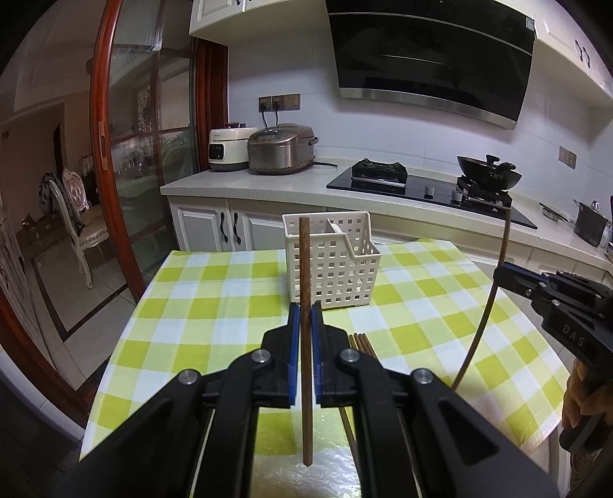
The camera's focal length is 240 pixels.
The spot at pixel <126, 225> has a depth from the camera of 905 mm.
Of the white perforated utensil basket at <331, 261> and the stove at <379, 174>, the camera is closer to the white perforated utensil basket.
Comparing the wok at <488, 174> with the rice cooker at <281, 149>, the nearer to the camera is the wok.
Comparing the kitchen counter at <298, 184> and the yellow-green checked cloth at <214, 291>, the smaller distance from the camera belongs to the yellow-green checked cloth.
